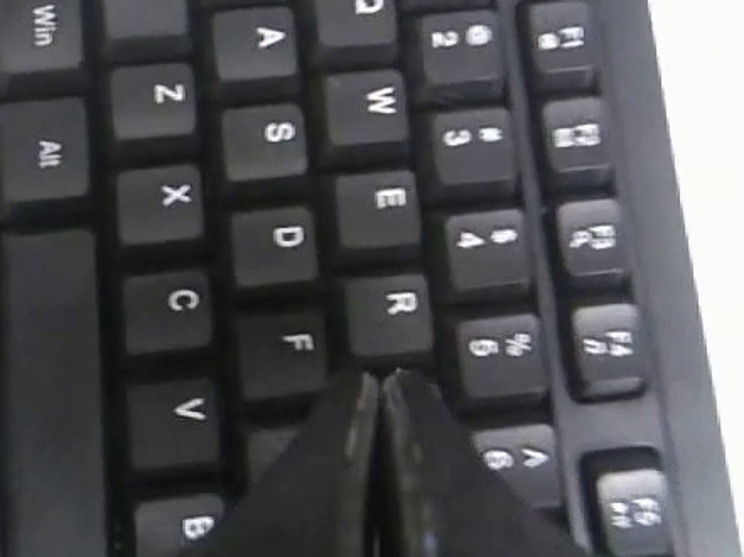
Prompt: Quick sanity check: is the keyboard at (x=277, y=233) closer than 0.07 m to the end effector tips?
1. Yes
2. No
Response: 1.

